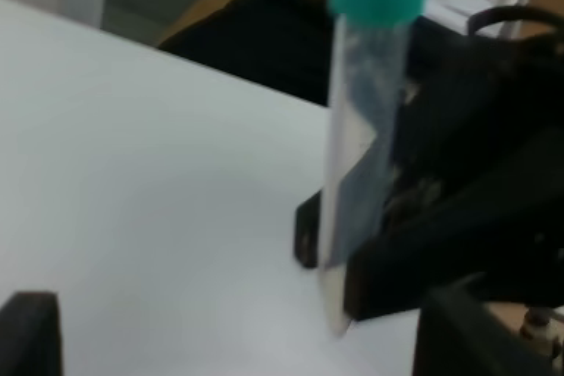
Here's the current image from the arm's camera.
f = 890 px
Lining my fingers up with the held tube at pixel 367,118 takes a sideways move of 3.4 cm right.
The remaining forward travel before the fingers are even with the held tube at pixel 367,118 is 9.5 cm.
